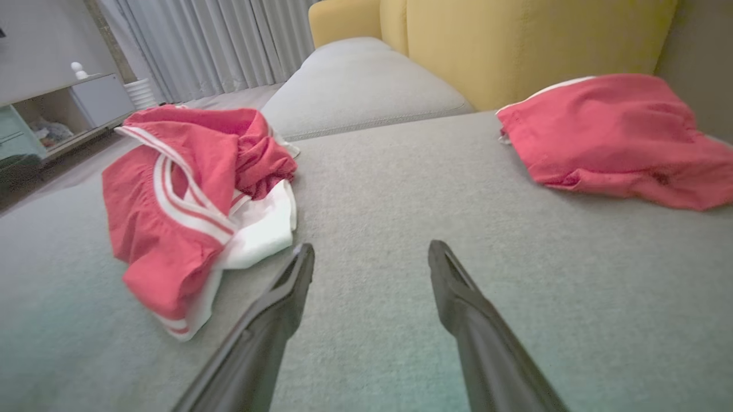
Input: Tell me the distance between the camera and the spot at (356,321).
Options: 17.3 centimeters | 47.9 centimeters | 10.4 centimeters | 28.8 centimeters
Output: 17.3 centimeters
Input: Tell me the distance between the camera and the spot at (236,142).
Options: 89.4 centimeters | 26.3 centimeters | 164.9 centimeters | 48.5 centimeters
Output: 26.3 centimeters
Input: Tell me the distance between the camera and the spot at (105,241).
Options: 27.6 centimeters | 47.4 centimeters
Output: 27.6 centimeters
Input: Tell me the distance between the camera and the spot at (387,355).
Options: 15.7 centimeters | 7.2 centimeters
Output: 15.7 centimeters
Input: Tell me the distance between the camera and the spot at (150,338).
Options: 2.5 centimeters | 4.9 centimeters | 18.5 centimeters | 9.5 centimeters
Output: 18.5 centimeters
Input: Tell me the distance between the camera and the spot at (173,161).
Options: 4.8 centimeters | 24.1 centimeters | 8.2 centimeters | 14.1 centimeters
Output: 24.1 centimeters
